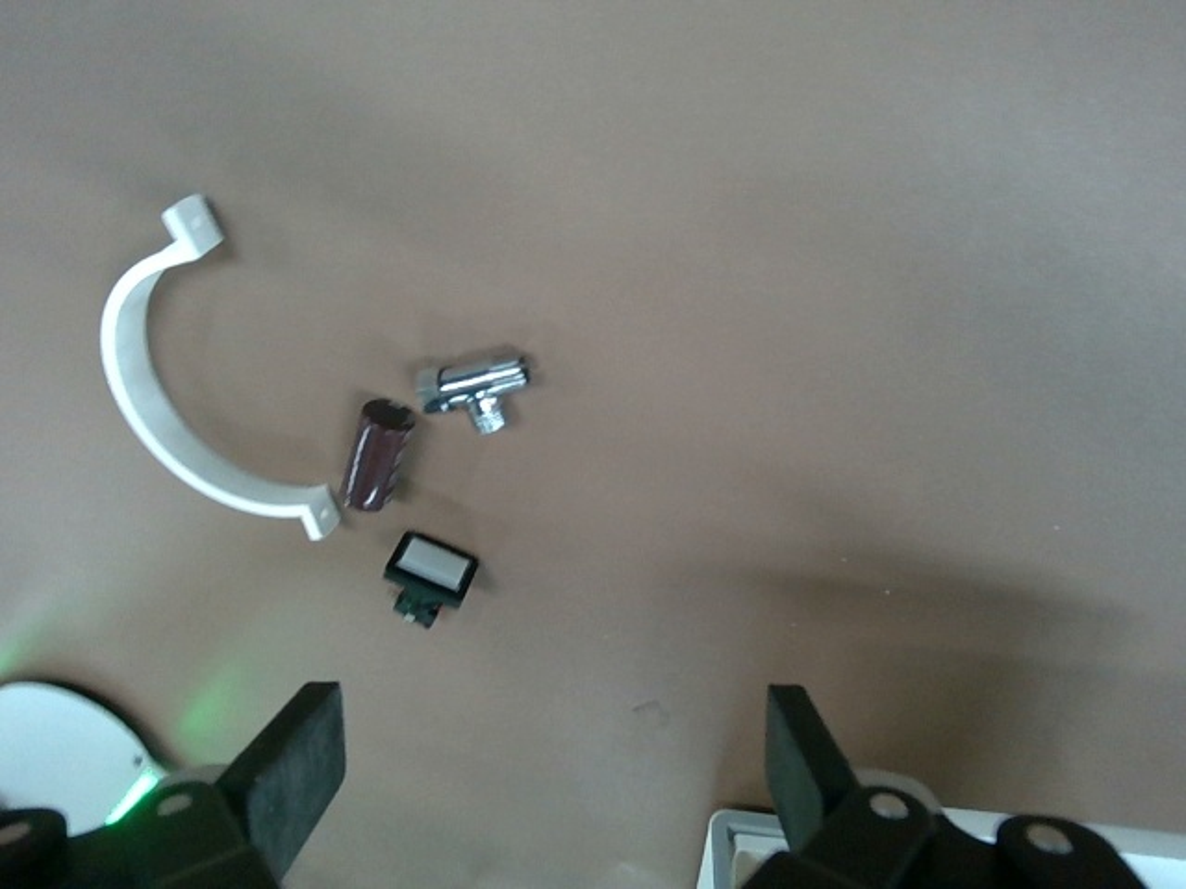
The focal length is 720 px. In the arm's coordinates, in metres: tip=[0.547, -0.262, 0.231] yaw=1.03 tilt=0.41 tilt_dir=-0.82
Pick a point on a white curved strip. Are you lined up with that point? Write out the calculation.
White curved strip: pixel (141, 399)
Spot straight below the gripper: (631, 361)
Error right in the image ~ -0.282 m
Error up in the image ~ -0.027 m
Image right, in the arm's axes = (cos(yaw), sin(yaw)) = (cos(1.03), sin(1.03)) = (0.515, 0.857)
Image up, in the arm's axes = (-sin(yaw), cos(yaw)) = (-0.857, 0.515)
Move = error right * image right + error up * image up = -0.282 * (0.515, 0.857) + (-0.027) * (-0.857, 0.515) = (-0.122, -0.256) m
Target = tip + move = (0.547, -0.262) + (-0.122, -0.256) = (0.425, -0.518) m
Length of the move = sqrt((-0.122)**2 + (-0.256)**2) = 0.284 m
Lined up (within 0.02 m)? 0.284 >= 0.02, so no
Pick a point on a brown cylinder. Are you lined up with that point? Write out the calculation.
Brown cylinder: pixel (384, 421)
Spot straight below the gripper: (631, 361)
Error right in the image ~ -0.133 m
Error up in the image ~ -0.032 m
Image right, in the arm's axes = (cos(yaw), sin(yaw)) = (cos(1.03), sin(1.03)) = (0.515, 0.857)
Image up, in the arm's axes = (-sin(yaw), cos(yaw)) = (-0.857, 0.515)
Move = error right * image right + error up * image up = -0.133 * (0.515, 0.857) + (-0.032) * (-0.857, 0.515) = (-0.041, -0.130) m
Target = tip + move = (0.547, -0.262) + (-0.041, -0.130) = (0.506, -0.392) m
Length of the move = sqrt((-0.041)**2 + (-0.130)**2) = 0.136 m
Lined up (within 0.02 m)? 0.136 >= 0.02, so no
